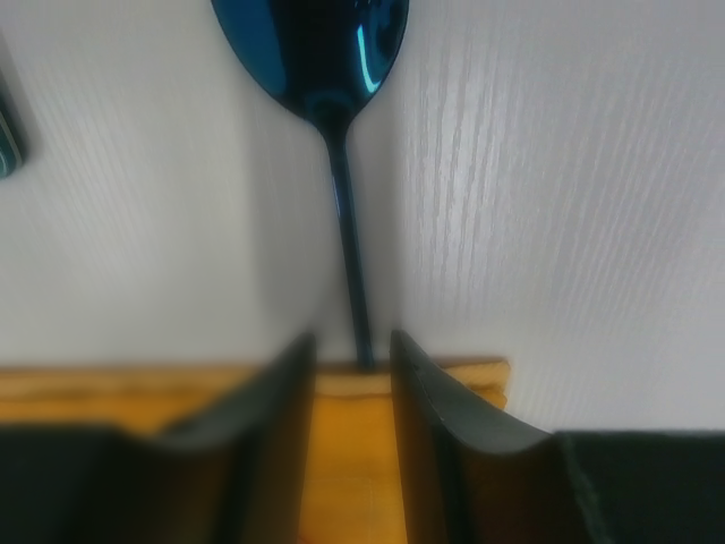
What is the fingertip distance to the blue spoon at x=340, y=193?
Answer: 5.2 centimetres
